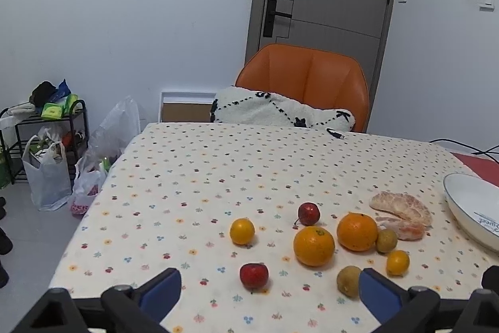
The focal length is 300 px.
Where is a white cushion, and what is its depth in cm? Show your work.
Pixel: (275, 114)
Endpoints: (212, 103), (352, 113)
Size in the image = √((352 - 212)² + (113 - 103)²) = 140 px
Real size ≈ 47.4 cm
Distance from the camera = focal length × real size / size in the image = 300 × 47.4 / 140 = 101.6 cm
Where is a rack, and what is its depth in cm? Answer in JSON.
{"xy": [50, 120], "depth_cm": 134.9}
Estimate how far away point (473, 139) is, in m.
1.067
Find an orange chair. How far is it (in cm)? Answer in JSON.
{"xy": [307, 86], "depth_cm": 104.7}
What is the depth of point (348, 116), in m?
0.946
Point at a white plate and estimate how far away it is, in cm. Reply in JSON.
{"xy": [494, 214], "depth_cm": 41.0}
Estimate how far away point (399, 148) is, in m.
0.622
